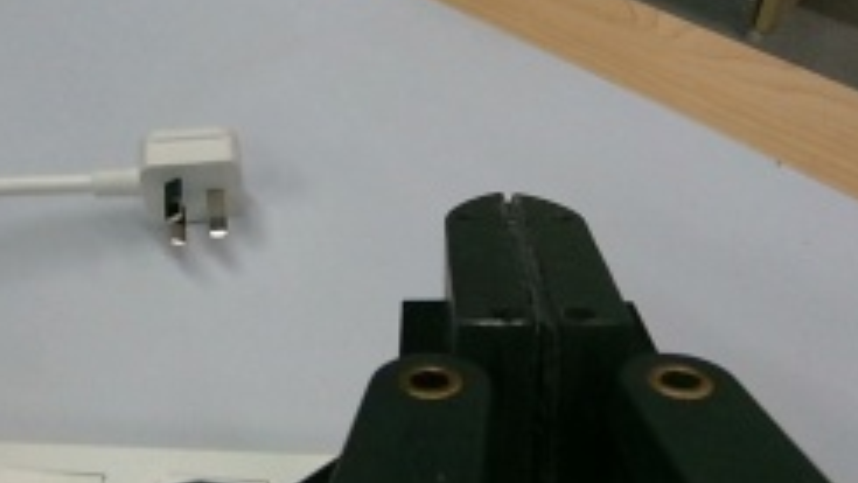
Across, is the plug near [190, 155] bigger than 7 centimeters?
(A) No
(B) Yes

A

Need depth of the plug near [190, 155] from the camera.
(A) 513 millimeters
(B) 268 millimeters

B

